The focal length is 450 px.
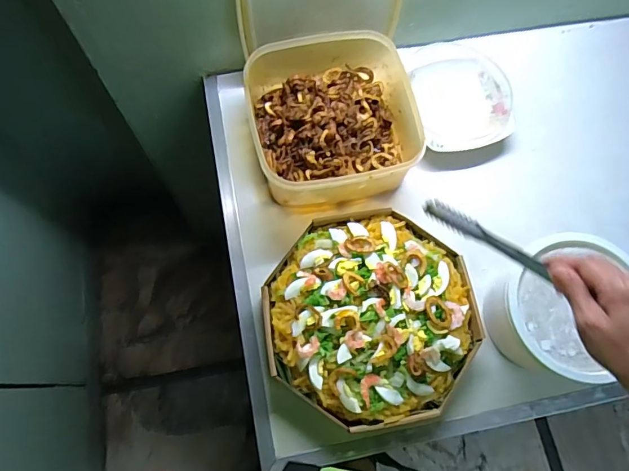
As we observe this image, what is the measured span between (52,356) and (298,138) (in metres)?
0.823

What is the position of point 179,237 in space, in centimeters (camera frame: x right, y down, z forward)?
(-39.4, 0.6, 131.2)

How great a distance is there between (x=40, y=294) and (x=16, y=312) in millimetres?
84

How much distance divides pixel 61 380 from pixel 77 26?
0.831m

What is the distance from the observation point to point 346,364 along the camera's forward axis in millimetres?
512

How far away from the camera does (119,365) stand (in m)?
1.218

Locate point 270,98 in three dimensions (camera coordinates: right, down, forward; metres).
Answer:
(-0.063, -0.196, 0.643)

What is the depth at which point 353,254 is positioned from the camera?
55.2cm

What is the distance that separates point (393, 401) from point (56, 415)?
0.860 meters

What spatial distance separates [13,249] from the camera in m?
0.956

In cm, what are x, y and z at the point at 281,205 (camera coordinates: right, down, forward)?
(-4.5, -4.1, 60.7)

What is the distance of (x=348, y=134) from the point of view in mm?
624

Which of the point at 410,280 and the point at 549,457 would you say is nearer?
the point at 410,280

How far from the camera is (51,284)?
1059 mm

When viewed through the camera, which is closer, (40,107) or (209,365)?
(40,107)

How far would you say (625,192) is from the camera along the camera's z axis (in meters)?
0.695

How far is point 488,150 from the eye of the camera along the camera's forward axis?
664mm

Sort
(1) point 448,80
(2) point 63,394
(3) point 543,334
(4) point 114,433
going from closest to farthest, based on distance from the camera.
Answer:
(3) point 543,334
(1) point 448,80
(2) point 63,394
(4) point 114,433

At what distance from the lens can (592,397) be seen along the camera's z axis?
551mm

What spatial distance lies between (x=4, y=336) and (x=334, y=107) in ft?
2.641

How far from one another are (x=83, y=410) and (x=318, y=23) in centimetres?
103.2

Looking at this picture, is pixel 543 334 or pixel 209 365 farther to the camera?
pixel 209 365

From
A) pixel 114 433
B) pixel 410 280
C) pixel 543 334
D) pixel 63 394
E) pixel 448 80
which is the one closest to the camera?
pixel 543 334
